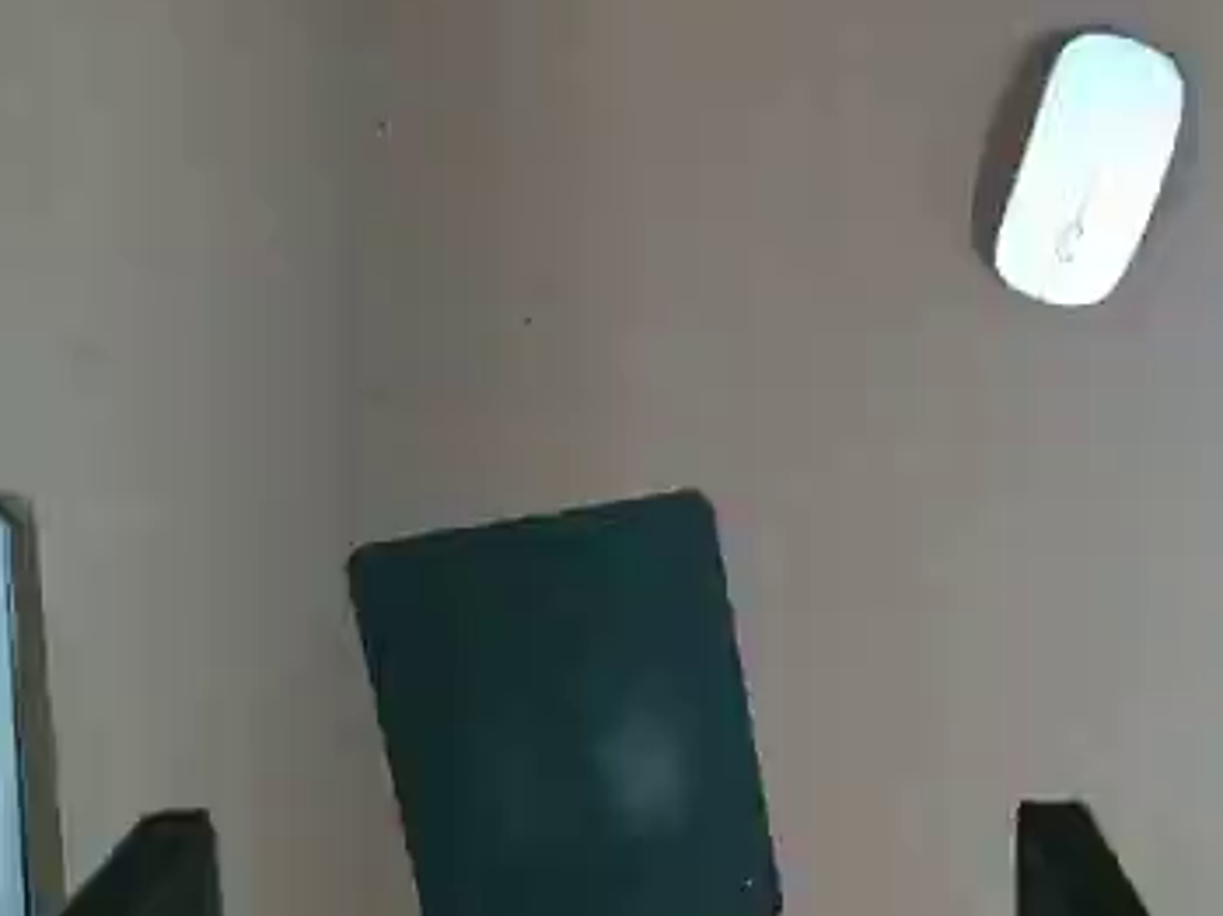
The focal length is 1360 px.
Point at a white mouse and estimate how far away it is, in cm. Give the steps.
Location: (1105, 124)
Edges: (1046, 303), (1136, 42)
Span in the image = sqrt((1136 - 1046)^2 + (303 - 42)^2) = 276 px
Physical span ≈ 11.3 cm
Depth = focal length * physical span / span in the image = 1360 * 11.3 / 276 = 55.7 cm
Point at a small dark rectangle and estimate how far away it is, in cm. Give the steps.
Location: (546, 655)
Edges: (392, 765), (747, 704)
Span in the image = sqrt((747 - 392)^2 + (765 - 704)^2) = 360 px
Physical span ≈ 16.3 cm
Depth = focal length * physical span / span in the image = 1360 * 16.3 / 360 = 61.6 cm
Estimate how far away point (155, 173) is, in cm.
57.5
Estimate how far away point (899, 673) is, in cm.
60.5
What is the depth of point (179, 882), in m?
0.128
